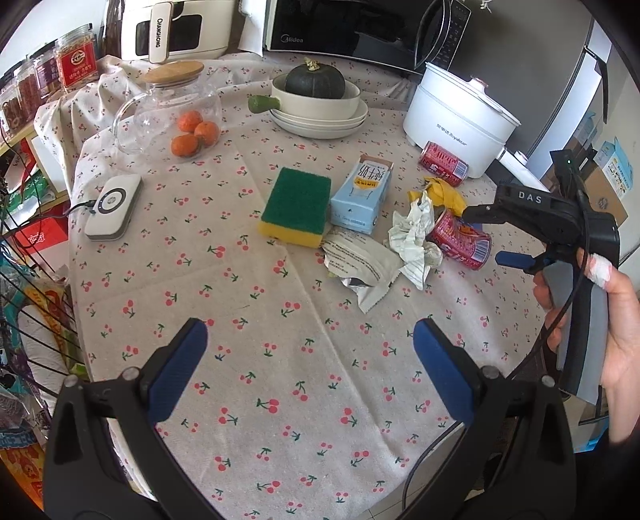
<question>By what amount is the sponge @ (296, 206) deeper than the bench @ (280, 420)?</question>
<answer>7.6 cm.</answer>
<question>how about pixel (371, 363), is it farther than 40 cm from the camera</question>
<answer>No.</answer>
<question>Let me know the depth of pixel (216, 351).</question>
<answer>18.0 cm.</answer>
<question>what is distance of pixel (483, 333) to the camera</question>
<answer>22.3 cm.</answer>
